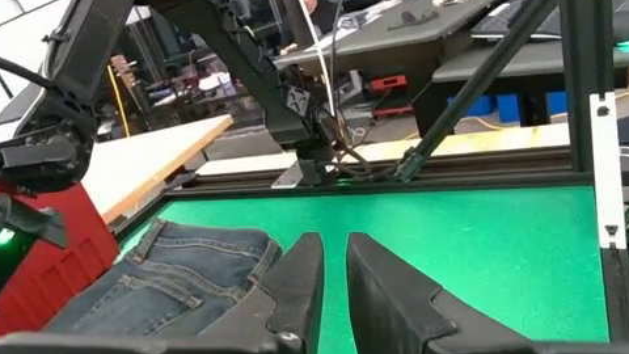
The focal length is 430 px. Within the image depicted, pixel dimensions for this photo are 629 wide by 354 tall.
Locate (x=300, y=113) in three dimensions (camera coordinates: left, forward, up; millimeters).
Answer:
(21, 608, 91)

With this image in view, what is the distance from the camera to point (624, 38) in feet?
2.080

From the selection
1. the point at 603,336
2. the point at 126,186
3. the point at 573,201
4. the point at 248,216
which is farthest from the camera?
the point at 126,186

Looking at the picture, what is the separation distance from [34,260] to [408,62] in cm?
73.3

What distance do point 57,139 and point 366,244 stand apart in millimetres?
282

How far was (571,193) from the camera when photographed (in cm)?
49.7

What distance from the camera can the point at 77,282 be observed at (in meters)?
0.598

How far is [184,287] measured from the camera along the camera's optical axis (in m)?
0.466

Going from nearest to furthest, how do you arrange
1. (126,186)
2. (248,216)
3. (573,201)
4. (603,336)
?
(603,336) → (573,201) → (248,216) → (126,186)

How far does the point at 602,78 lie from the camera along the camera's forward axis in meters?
0.437

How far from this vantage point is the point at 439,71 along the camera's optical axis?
0.827 m

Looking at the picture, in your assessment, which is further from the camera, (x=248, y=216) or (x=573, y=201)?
(x=248, y=216)

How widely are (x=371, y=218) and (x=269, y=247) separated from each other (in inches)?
5.89

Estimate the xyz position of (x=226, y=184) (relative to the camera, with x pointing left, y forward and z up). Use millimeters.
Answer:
(175, 826, -14)

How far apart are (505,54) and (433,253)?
22.4cm

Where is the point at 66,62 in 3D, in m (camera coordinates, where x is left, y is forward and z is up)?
(0.198, 0.323, 0.092)

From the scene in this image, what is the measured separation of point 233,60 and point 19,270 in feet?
1.282

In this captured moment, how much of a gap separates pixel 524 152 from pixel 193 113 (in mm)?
2094

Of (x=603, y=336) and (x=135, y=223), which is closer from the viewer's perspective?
(x=603, y=336)

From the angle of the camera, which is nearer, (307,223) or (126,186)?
(307,223)

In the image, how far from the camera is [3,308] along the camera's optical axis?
1.647 ft

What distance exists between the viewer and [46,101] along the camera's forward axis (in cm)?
30.2

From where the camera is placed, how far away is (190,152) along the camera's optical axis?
43.15 inches
